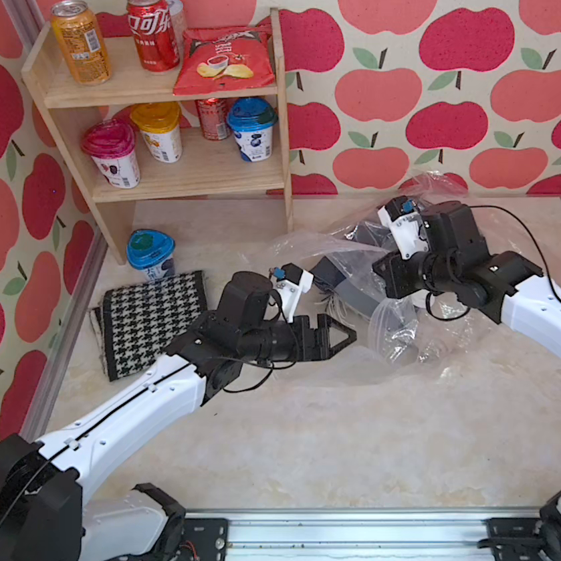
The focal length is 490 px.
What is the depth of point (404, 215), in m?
0.731
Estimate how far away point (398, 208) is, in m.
0.736
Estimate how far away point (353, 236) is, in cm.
93.2
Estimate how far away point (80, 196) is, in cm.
93.6
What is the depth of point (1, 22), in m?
0.885
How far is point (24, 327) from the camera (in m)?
0.892
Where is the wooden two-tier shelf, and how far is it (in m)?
(207, 172), 0.997 m
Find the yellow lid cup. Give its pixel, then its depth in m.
(158, 123), 0.928 m
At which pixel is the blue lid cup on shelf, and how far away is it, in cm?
(251, 121), 93.9 cm
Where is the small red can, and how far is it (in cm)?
(211, 112), 98.2 cm
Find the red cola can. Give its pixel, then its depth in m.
(150, 19), 0.751 m
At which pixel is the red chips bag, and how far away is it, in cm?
(212, 59), 78.7 cm
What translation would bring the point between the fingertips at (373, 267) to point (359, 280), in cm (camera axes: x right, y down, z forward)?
-1.9, 2.6, 5.5
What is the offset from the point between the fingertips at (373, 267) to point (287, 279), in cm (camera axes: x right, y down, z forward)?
-14.2, 1.3, -9.1
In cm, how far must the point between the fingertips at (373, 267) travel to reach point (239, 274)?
26.2
